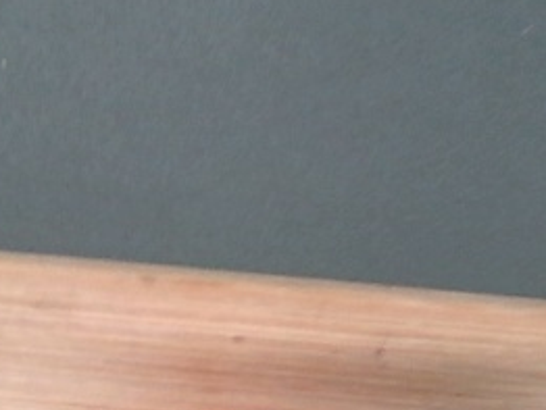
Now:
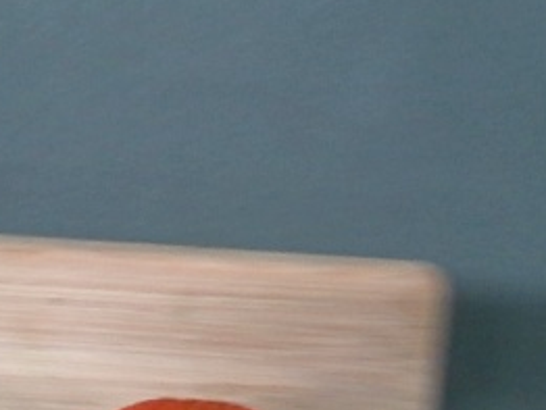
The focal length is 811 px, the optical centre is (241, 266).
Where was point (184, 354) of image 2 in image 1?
[374, 401]
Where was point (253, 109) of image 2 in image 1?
[451, 139]
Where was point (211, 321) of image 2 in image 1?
[406, 365]
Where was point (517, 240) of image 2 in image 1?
out of view
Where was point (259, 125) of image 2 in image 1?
[457, 157]
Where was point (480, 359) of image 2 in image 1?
out of view
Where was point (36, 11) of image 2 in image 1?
[225, 27]
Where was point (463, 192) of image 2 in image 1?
out of view
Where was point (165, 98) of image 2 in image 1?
[358, 125]
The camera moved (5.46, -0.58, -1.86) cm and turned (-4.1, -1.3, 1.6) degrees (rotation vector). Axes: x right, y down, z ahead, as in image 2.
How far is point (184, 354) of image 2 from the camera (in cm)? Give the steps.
Same point in image 1: (374, 401)
Lens distortion: small
Corrected for the turn = (374, 401) rotated by (4.1, 1.3, -1.6) degrees = (395, 338)
Disparity in x = 395 - 184 = 211 px
Pixels from centre = 395 - 241 = 154 px
Depth = (focal length * move right - pixels from centre * move ahead) / disparity = (811 * 5.46 - 154 * (-1.86)) / 211 = (4428.06 - (-286.44)) / 211 = 4714.5 / 211 = 22.3 cm
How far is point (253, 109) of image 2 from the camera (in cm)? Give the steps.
Same point in image 1: (451, 139)
Lens distortion: small
Corrected for the turn = (451, 139) rotated by (4.1, 1.3, -1.6) degrees = (469, 72)
Disparity in x = 469 - 253 = 216 px
Pixels from centre = 469 - 241 = 228 px
Depth = (focal length * move right - pixels from centre * move ahead) / disparity = (811 * 5.46 - 228 * (-1.86)) / 216 = (4428.06 - (-424.08)) / 216 = 4852.14 / 216 = 22.5 cm
